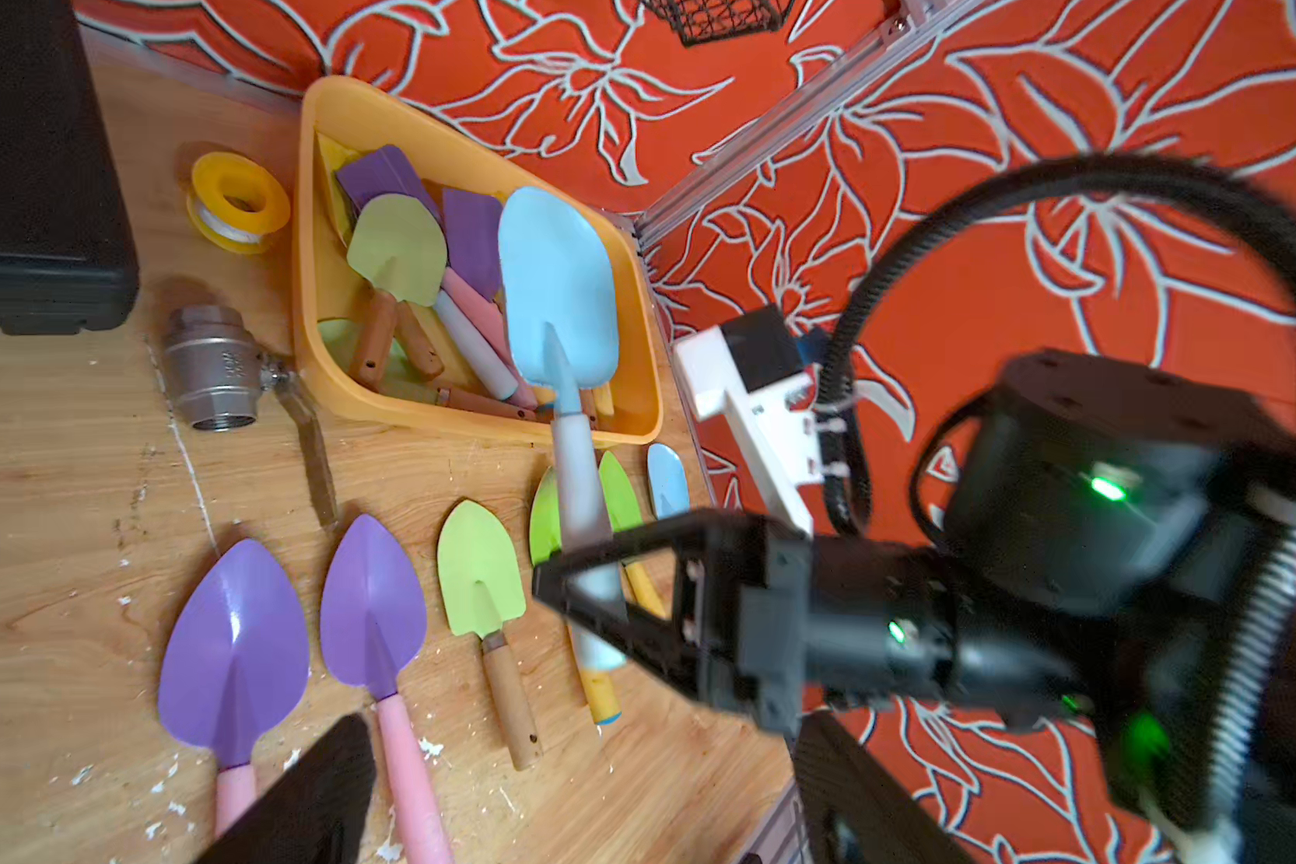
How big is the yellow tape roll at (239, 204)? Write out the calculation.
True size ≈ 6.1 cm
Edge pixels: (204, 236), (262, 166)
Size in the image = √((262 - 204)² + (236 - 166)²) = 91 px
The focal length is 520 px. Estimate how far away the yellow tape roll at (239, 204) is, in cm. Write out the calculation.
Depth = focal length · true size / size in the image = 520 · 6.1 / 91 = 34.9 cm
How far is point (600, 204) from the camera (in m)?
0.744
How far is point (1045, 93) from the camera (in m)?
0.513
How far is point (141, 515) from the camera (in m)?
0.291
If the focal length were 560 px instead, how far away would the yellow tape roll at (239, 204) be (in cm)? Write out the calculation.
Depth = focal length · true size / size in the image = 560 · 6.1 / 91 = 37.5 cm
